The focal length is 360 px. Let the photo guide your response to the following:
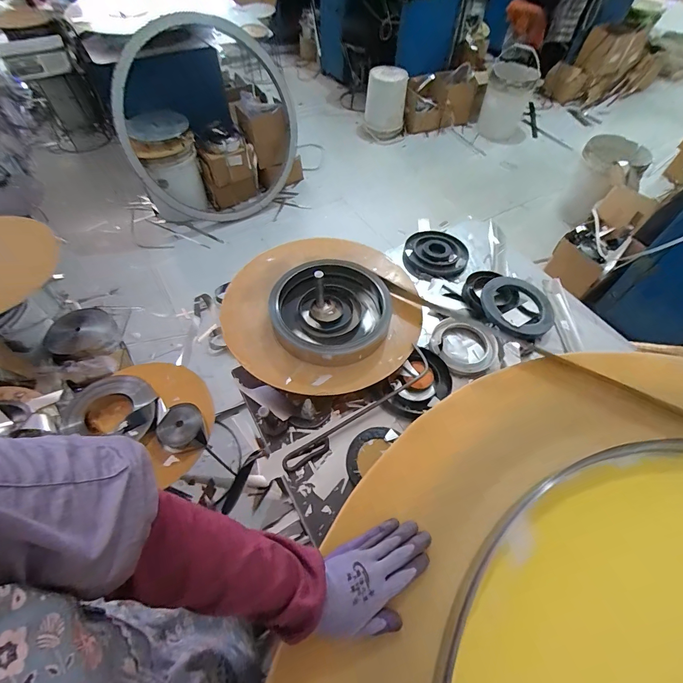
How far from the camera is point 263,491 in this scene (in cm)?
127.1

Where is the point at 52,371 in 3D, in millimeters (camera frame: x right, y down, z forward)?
(-1029, 108, 1267)

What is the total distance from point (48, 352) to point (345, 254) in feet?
4.22

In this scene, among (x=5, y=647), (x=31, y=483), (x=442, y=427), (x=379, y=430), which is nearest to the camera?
(x=5, y=647)

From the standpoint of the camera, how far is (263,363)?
0.68 m

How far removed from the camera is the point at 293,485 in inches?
22.97

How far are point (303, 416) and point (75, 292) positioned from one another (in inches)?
72.03

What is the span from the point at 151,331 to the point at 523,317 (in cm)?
157.3

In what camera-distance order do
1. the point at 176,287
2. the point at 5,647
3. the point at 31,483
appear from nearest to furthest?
the point at 5,647 < the point at 31,483 < the point at 176,287

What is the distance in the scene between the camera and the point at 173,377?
3.719ft

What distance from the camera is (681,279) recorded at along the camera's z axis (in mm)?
1339

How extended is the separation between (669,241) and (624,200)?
0.58m

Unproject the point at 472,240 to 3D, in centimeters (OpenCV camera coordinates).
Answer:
(33.6, -26.1, 91.8)

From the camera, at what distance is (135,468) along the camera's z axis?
315 mm

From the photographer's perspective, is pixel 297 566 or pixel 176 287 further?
pixel 176 287

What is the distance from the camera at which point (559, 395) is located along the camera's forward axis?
604 millimetres

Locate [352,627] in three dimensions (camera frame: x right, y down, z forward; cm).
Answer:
(1.3, 33.0, 41.1)

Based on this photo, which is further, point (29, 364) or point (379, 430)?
point (29, 364)

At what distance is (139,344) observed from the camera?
163.1 centimetres

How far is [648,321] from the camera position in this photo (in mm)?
1477

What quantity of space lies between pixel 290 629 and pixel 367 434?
0.990 feet

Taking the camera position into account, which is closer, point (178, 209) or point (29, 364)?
point (29, 364)

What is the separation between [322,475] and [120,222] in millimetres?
2148
